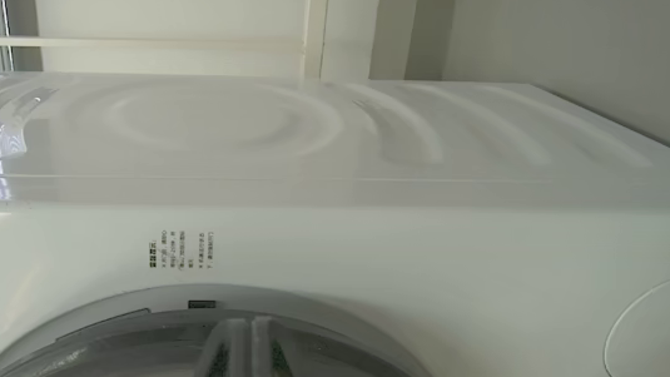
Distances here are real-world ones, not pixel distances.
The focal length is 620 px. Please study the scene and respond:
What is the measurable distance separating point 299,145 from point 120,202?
169mm

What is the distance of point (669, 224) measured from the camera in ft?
1.470

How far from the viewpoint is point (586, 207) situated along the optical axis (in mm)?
440

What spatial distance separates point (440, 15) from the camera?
1048 millimetres

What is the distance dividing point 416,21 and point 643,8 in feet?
1.448

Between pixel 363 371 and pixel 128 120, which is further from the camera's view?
pixel 128 120

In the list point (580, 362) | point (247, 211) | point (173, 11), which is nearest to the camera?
point (247, 211)

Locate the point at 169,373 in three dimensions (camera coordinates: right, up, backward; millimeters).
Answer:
(-109, -126, -394)

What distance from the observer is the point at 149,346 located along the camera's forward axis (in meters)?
0.375

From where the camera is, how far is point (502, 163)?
50.7 cm

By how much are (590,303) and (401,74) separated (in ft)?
2.200

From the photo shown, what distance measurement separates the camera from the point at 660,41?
62.0cm

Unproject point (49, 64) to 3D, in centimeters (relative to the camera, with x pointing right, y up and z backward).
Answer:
(-52.8, 23.4, -109.7)

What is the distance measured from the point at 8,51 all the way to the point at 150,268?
2.879ft

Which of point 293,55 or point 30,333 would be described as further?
point 293,55

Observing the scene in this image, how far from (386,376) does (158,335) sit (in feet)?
0.498

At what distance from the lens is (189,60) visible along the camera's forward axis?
1136 mm

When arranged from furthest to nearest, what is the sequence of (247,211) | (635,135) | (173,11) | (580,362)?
(173,11), (635,135), (580,362), (247,211)

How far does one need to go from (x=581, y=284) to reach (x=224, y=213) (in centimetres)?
25.6

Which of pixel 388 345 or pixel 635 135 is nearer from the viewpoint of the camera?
pixel 388 345

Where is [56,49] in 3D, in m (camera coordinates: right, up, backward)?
(-0.507, 0.259, -1.086)

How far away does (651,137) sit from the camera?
620 millimetres

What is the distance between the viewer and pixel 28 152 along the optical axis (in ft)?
1.472
